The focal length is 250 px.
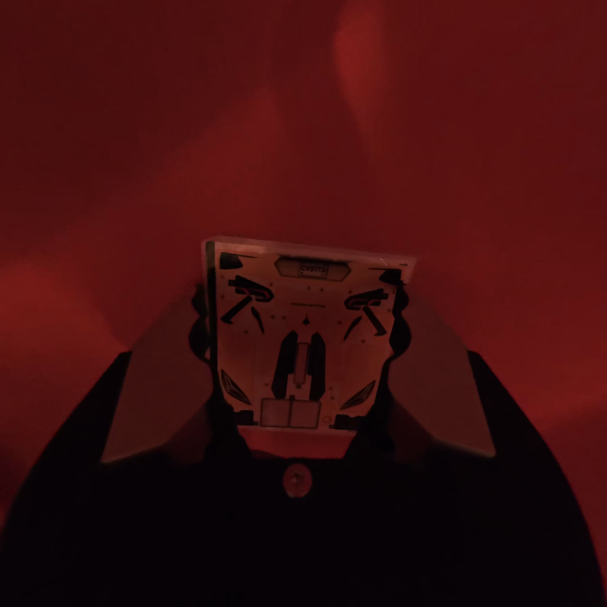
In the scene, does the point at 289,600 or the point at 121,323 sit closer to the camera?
the point at 289,600

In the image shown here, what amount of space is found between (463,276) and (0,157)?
226mm

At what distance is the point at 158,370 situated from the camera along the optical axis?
0.078 metres

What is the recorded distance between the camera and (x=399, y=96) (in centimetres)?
10.8

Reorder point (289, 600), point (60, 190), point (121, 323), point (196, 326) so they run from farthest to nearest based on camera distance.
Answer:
point (121, 323), point (60, 190), point (196, 326), point (289, 600)

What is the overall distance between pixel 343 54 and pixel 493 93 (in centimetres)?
6.5

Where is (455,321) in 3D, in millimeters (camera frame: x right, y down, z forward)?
(86, 10, 145)

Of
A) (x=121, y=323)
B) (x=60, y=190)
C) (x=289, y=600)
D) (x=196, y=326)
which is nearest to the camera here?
(x=289, y=600)

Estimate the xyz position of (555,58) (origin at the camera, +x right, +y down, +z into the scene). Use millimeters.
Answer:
(101, -98, 102)

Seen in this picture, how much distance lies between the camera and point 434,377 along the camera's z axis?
0.076 metres

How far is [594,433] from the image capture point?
0.547 feet

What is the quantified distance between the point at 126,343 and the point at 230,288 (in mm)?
71

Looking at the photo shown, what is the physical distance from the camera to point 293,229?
0.127 metres

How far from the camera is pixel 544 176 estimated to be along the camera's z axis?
0.385ft

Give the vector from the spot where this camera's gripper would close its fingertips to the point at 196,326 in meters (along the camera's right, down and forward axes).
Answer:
(-0.041, 0.023, -0.056)

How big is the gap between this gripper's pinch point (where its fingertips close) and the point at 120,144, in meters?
0.106

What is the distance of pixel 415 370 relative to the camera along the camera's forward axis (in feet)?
0.258

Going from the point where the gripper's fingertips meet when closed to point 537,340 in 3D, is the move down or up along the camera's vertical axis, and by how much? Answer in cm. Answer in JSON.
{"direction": "down", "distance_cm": 3.6}

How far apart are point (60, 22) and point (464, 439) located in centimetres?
19.6

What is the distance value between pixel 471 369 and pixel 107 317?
169 mm

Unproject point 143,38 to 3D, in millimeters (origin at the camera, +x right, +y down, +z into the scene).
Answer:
(-63, -104, 100)

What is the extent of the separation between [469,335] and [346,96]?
13.7 centimetres

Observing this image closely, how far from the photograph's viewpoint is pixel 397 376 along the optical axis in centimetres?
7.6

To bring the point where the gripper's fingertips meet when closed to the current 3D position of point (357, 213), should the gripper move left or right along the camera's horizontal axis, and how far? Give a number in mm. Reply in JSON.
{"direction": "right", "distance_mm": 26}

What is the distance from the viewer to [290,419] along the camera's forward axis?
16.2cm

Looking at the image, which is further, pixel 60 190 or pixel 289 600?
pixel 60 190

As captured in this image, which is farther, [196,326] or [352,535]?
[196,326]
